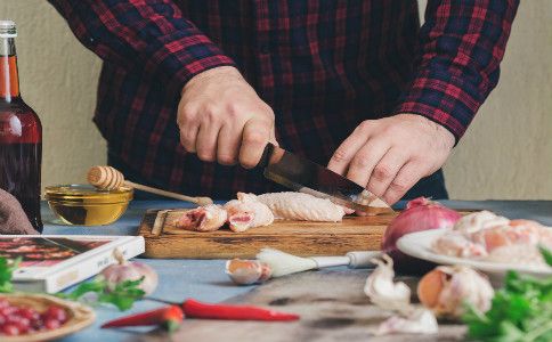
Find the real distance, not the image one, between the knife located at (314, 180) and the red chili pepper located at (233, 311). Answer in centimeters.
54.3 centimeters
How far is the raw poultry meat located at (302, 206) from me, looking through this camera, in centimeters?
178.5 centimeters
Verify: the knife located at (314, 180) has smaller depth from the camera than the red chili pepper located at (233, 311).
Nope
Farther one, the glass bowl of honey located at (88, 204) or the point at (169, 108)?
The point at (169, 108)
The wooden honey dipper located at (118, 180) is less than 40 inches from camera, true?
Nope
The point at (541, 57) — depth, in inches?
106.3 inches
